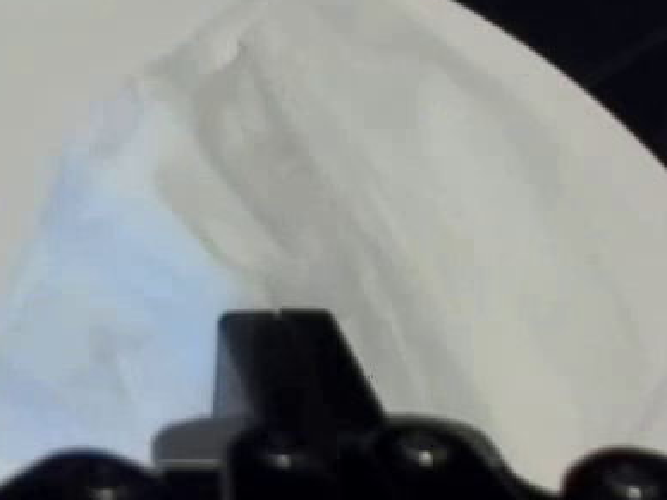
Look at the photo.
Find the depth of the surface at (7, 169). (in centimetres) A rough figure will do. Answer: It's about 24 cm away.
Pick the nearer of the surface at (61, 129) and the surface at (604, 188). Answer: the surface at (61, 129)
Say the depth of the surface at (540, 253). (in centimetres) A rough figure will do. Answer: It's about 27 cm away.
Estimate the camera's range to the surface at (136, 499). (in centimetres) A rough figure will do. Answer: 12 cm or so.
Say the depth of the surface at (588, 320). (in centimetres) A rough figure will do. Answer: About 27 cm from the camera.
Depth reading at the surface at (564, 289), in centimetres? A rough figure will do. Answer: Its depth is about 27 cm.
